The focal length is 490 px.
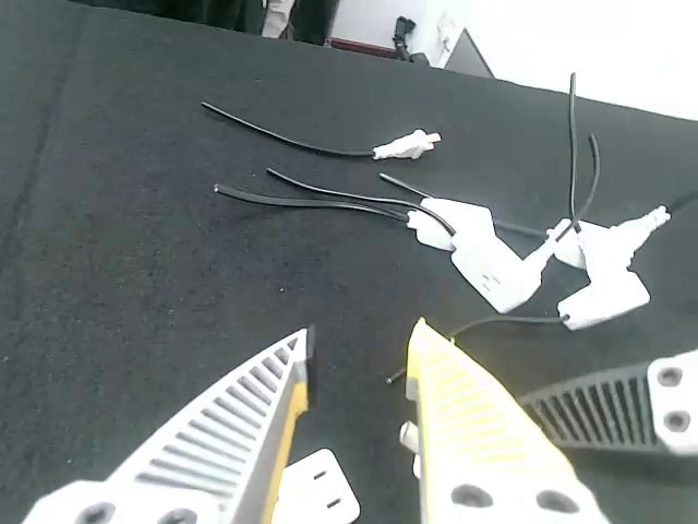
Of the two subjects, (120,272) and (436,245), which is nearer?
(120,272)

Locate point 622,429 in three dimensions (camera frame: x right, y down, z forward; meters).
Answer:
(0.073, 0.045, 0.129)

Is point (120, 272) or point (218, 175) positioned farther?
point (218, 175)

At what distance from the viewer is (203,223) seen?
29.3cm

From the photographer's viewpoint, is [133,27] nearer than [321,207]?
No

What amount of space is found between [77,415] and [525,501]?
0.202 metres

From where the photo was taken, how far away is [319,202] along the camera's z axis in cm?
32.9

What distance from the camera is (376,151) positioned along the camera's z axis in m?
0.370

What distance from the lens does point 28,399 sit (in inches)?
8.40

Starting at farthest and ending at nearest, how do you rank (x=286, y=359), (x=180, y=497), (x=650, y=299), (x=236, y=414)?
(x=650, y=299), (x=286, y=359), (x=236, y=414), (x=180, y=497)

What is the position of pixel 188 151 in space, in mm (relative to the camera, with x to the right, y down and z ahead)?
(-98, -69, 324)

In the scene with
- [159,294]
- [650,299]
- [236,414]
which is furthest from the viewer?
[650,299]

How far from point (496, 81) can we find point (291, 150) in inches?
10.18

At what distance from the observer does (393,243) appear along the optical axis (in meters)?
0.326

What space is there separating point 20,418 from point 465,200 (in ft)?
0.991

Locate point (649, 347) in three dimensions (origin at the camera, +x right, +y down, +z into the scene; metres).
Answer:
(0.209, 0.061, 0.335)

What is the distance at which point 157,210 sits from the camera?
29.0 centimetres

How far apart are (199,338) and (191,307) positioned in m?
0.019

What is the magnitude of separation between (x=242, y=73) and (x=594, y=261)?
0.948 ft

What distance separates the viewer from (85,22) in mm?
372

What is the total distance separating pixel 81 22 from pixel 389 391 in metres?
0.346

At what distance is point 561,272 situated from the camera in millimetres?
354

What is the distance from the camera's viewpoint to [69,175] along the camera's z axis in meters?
0.287
